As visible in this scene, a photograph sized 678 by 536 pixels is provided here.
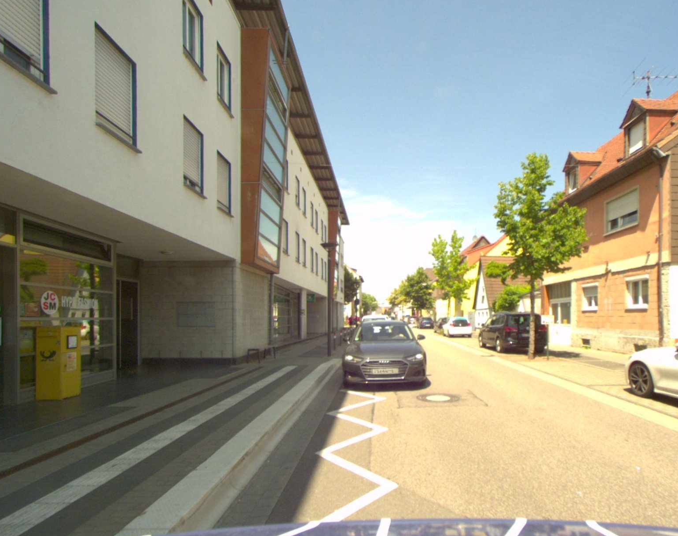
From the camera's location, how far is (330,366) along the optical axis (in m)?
12.3

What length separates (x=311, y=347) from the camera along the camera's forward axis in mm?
19542

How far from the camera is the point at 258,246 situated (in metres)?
12.5

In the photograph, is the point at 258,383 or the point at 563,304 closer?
the point at 258,383

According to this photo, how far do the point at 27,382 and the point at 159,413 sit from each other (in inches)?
85.8

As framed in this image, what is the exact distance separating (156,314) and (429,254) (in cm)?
2383

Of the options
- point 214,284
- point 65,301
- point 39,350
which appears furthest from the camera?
point 214,284

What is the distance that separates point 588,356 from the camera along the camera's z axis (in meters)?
15.1

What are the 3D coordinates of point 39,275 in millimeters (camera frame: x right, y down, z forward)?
(-6122, 228, 9195)

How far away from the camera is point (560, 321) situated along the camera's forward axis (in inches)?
774

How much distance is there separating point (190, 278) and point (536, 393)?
31.6 ft

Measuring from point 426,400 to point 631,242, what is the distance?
11695 millimetres

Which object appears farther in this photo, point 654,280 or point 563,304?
point 563,304

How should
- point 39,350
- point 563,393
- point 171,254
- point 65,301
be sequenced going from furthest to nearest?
point 171,254
point 65,301
point 563,393
point 39,350

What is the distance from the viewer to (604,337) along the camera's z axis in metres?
15.2

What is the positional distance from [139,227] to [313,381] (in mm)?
4671

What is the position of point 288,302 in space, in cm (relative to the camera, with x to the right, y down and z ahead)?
(-311, 234, 2682)

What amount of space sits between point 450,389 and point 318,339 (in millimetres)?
17654

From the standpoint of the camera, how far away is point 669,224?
474 inches

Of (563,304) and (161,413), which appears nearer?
(161,413)

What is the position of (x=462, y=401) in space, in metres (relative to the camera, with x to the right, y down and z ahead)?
(2.44, 2.60, 7.35)

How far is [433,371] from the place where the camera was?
454 inches

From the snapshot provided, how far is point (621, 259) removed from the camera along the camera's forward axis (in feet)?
47.4
